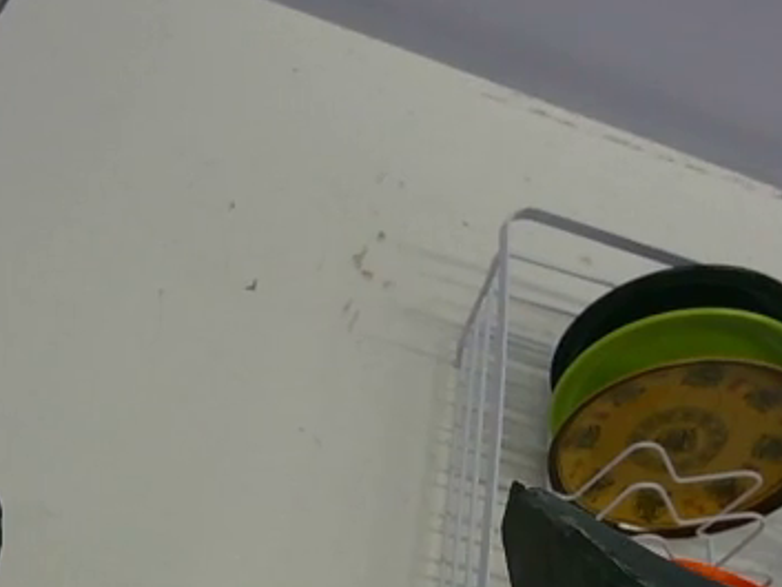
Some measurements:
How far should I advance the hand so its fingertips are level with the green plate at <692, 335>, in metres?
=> 0.251 metres
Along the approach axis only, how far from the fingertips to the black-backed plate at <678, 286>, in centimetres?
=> 28.6 centimetres
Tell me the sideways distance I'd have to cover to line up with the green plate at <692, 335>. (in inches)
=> 8.8 inches right
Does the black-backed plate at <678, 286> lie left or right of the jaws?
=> Right
